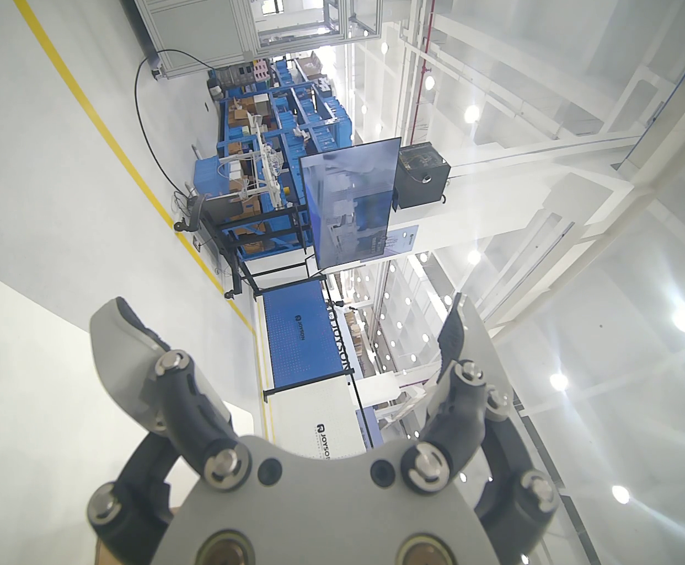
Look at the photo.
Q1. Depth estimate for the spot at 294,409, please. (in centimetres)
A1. About 309.5 centimetres

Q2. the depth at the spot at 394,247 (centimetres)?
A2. About 387.6 centimetres

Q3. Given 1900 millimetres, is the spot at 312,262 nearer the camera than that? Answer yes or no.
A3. No

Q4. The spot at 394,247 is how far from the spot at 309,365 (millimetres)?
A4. About 2027 millimetres

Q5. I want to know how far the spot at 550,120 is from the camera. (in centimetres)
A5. About 380.1 centimetres

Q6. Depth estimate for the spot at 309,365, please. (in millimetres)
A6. About 3381 millimetres

